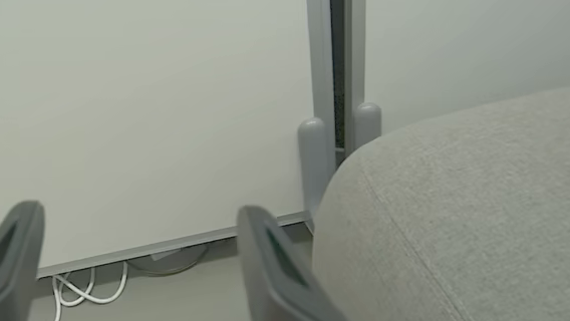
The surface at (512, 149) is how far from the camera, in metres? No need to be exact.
0.41
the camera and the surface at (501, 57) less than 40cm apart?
No.
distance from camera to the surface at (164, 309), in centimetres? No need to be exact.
76
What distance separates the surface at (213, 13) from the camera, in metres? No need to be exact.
0.63
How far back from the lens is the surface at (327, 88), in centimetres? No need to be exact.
73
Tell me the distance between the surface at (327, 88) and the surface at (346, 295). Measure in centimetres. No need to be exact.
38
